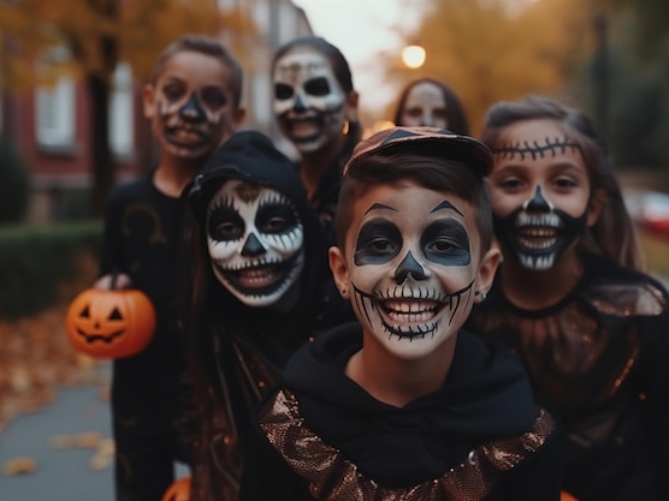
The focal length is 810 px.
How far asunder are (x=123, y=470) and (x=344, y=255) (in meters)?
1.57

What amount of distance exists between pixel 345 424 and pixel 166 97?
5.54 feet

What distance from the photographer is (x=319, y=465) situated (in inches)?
73.7

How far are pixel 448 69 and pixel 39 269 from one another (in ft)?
47.4

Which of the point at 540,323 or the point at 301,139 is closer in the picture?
the point at 540,323

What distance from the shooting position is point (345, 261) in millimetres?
1936

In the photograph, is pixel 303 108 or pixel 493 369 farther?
pixel 303 108

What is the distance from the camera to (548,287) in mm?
2500

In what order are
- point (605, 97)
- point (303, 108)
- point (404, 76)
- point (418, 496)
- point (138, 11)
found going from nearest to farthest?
1. point (418, 496)
2. point (303, 108)
3. point (138, 11)
4. point (404, 76)
5. point (605, 97)

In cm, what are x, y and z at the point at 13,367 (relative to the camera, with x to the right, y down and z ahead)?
(-296, 108, 750)

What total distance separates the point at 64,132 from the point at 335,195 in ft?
58.4

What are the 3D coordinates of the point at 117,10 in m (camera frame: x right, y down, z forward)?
(-2.61, -2.89, 9.74)

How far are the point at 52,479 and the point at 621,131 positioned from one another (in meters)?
45.9

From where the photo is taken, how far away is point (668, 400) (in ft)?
7.54

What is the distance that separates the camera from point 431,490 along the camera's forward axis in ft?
5.93

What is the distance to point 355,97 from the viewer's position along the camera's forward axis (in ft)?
10.8

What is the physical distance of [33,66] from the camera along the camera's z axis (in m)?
10.3

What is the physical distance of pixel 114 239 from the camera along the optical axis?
10.3ft

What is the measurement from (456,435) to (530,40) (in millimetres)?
21465

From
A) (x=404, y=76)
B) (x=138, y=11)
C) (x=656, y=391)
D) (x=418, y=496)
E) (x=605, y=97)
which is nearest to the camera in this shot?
(x=418, y=496)

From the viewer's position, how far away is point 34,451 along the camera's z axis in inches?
218

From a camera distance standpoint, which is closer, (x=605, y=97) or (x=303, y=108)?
(x=303, y=108)

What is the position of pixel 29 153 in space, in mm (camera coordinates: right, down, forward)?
(-6669, -2132, 17769)
